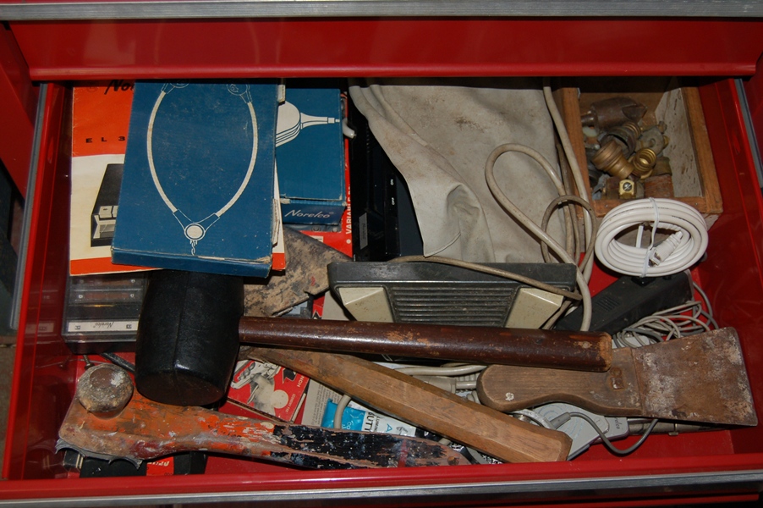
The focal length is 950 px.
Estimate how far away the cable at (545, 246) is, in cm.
78.3
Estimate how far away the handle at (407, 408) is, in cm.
72.9
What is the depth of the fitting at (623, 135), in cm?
85.8
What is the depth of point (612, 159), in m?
0.83
